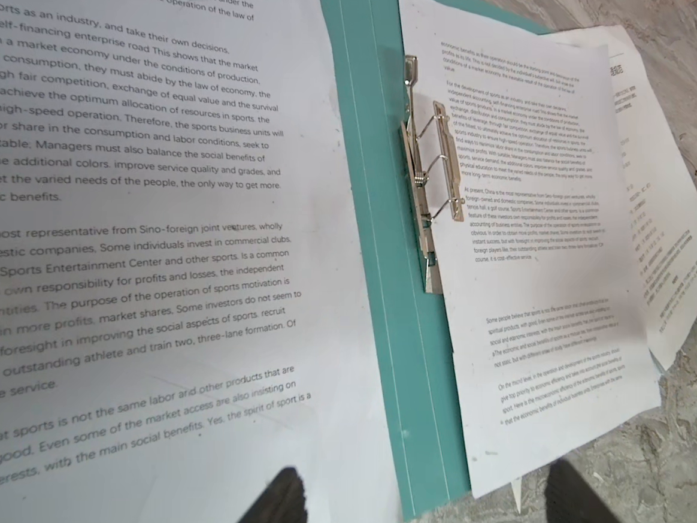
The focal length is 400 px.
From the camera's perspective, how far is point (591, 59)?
1.173 feet

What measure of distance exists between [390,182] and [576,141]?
20.0cm

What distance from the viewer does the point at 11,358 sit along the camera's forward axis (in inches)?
6.39

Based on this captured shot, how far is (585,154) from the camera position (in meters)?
0.32

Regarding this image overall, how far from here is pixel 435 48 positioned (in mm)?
268

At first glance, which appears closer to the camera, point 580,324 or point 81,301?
point 81,301

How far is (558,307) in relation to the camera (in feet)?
0.90

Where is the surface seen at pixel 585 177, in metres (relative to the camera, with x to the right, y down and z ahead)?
(0.206, -0.069, 0.317)

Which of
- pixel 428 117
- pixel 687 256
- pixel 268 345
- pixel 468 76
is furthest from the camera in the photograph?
pixel 687 256

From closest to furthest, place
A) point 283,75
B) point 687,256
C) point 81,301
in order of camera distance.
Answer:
point 81,301, point 283,75, point 687,256

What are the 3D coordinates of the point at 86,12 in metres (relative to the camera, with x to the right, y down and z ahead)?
(-0.106, -0.097, 0.190)

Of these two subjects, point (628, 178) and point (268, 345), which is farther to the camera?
point (628, 178)

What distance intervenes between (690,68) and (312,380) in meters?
0.63

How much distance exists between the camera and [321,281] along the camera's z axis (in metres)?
0.21

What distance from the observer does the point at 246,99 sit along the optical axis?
0.691 ft

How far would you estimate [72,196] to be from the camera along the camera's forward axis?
6.97 inches

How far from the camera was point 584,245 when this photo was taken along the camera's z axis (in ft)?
0.98

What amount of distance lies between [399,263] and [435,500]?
121mm

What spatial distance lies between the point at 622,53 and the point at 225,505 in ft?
1.68

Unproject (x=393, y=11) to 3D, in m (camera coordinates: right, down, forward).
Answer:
(0.031, -0.153, 0.260)

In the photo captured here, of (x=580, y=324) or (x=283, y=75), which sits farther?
(x=580, y=324)

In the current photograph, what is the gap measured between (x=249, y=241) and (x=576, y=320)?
0.775 feet

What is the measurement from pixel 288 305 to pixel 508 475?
0.17 metres
